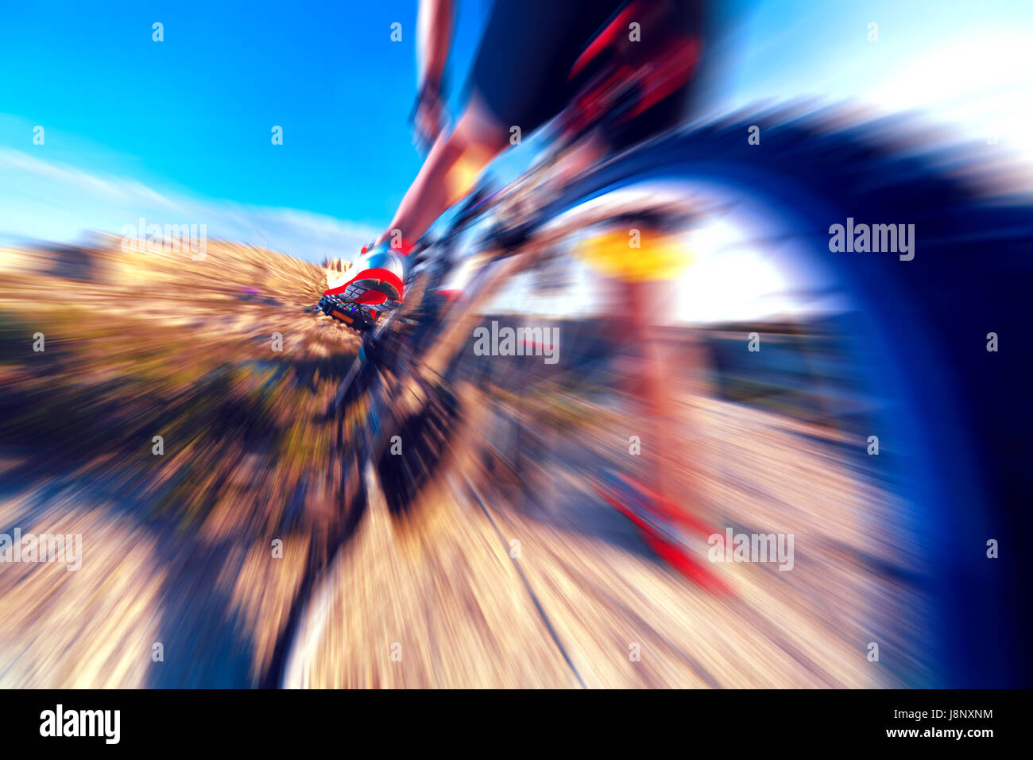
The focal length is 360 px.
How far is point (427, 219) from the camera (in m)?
0.59
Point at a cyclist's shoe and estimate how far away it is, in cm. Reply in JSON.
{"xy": [376, 278], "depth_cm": 60.5}
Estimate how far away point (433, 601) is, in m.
0.42
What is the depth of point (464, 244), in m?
0.61
